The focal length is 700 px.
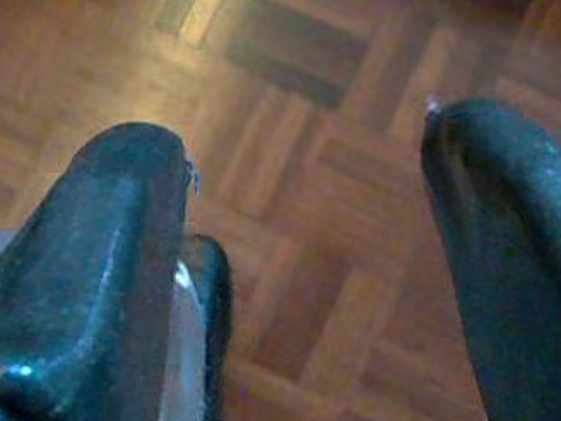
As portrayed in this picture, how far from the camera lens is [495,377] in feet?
0.25

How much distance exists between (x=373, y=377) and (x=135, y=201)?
63.8 centimetres

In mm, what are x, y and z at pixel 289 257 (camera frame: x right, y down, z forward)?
(11, 47, 684)

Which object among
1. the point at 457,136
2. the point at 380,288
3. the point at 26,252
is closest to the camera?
the point at 26,252

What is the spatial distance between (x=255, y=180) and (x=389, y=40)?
193 mm

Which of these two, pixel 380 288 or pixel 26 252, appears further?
pixel 380 288

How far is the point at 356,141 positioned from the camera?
677 mm

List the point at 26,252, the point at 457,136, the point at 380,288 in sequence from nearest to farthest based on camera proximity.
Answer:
the point at 26,252 < the point at 457,136 < the point at 380,288

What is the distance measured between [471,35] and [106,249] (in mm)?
673

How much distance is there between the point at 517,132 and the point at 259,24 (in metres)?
0.64

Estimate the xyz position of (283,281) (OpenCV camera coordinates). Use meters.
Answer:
(0.004, 0.070, 0.684)

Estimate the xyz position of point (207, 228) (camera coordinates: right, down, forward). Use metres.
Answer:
(-0.071, 0.018, 0.688)

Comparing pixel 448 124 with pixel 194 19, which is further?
pixel 194 19

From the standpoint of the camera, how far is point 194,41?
0.69m

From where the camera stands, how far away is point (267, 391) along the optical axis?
0.68 metres

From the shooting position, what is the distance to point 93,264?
0.06 meters

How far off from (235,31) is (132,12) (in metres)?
0.10

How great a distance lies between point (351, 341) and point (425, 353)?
7.3 cm

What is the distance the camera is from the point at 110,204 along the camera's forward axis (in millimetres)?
69

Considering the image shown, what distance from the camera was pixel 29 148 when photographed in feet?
2.27

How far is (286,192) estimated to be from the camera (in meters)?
0.68

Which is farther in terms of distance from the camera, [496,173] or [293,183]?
[293,183]

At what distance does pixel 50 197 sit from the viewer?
7.2 cm
